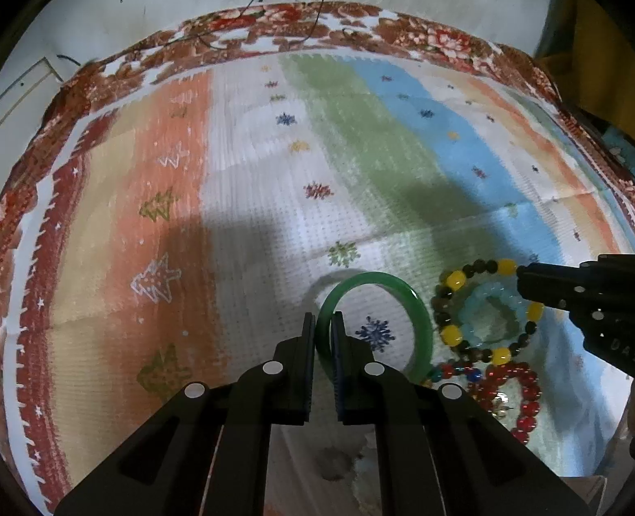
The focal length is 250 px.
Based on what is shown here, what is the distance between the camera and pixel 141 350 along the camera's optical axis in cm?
12.5

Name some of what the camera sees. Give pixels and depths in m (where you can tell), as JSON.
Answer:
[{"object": "green bangle", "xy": [416, 304]}, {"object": "striped cloth", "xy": [245, 194], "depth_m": 0.186}, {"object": "red bead bracelet", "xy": [522, 382]}]

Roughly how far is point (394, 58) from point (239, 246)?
0.530m

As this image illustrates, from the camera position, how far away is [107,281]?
0.470ft

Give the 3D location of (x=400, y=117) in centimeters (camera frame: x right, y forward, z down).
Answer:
(10.1, 26.1, -17.3)

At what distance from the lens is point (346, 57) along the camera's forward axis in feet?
1.187

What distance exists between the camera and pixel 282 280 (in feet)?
0.510

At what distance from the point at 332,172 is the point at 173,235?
139 mm

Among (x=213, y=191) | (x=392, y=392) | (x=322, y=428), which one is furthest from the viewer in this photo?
(x=213, y=191)

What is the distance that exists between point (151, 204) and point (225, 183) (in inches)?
2.76

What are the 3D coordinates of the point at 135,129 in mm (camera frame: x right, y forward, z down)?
(-244, 236, -172)

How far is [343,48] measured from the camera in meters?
0.393

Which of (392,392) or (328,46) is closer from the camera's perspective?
(392,392)

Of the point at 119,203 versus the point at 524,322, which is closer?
the point at 524,322

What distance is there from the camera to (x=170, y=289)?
146mm

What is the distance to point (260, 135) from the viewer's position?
225mm

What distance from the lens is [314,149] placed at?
0.714 ft

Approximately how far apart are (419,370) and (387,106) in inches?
11.83
